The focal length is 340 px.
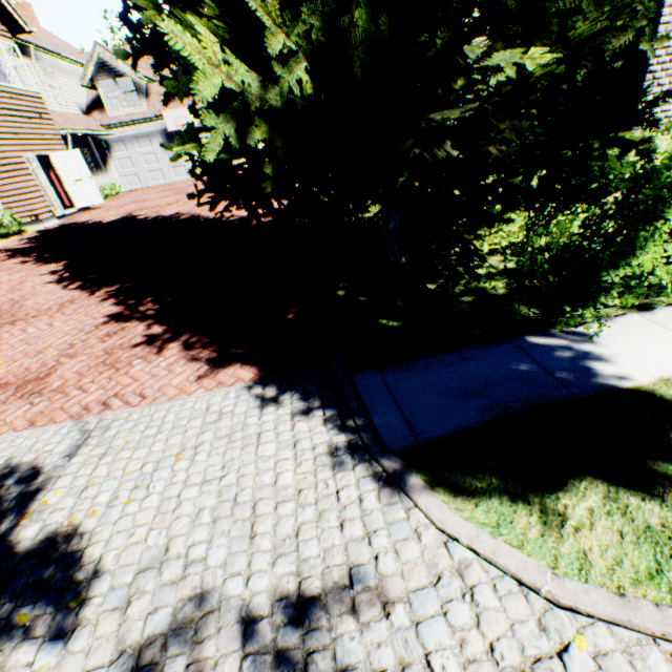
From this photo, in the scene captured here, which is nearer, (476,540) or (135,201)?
(476,540)

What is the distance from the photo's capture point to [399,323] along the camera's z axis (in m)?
5.12

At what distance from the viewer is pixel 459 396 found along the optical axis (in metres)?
3.55

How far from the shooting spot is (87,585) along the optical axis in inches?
99.6

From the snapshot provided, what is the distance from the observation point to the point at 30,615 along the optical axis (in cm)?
241

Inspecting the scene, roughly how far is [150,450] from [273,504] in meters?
1.69

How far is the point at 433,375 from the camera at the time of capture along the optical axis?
390 centimetres

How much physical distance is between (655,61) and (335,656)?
1020 cm

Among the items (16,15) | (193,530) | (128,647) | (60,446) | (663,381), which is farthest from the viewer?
(16,15)

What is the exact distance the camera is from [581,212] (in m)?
3.37

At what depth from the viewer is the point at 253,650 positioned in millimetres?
2061

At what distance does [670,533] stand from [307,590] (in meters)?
2.42

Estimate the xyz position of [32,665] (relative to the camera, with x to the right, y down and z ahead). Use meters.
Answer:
(-1.97, 2.13, 2.17)

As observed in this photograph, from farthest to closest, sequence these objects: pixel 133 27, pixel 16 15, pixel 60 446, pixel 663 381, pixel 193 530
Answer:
pixel 16 15 → pixel 60 446 → pixel 133 27 → pixel 663 381 → pixel 193 530

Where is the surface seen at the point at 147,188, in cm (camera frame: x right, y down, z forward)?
(-1232, -965, 2197)

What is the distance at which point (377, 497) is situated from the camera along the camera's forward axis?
109 inches

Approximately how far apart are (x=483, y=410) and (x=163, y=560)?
10.1 feet

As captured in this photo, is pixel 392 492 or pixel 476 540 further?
pixel 392 492

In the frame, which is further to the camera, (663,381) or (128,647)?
(663,381)

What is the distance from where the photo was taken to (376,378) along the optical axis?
13.2 ft

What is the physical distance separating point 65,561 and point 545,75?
7.38m

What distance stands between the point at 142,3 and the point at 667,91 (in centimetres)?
447

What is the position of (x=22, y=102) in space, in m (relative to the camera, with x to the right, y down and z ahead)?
(-12.36, -9.21, 13.25)
